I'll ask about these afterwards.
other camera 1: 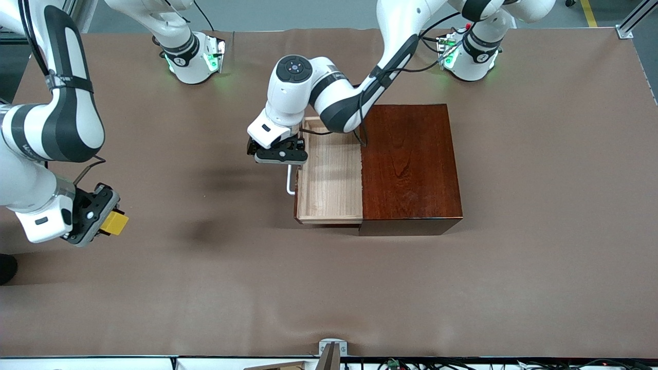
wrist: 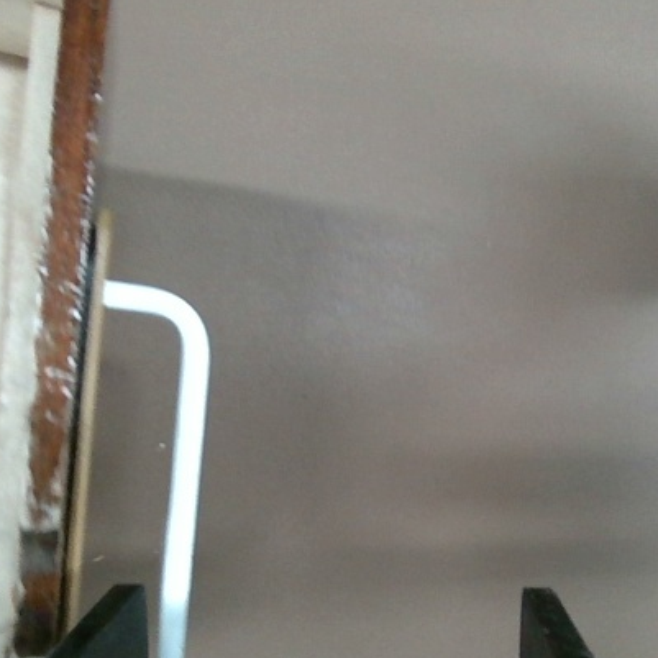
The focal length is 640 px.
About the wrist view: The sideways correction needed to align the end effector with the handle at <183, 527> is 3.4 in to the left.
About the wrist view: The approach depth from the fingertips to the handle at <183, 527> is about 6.2 in.
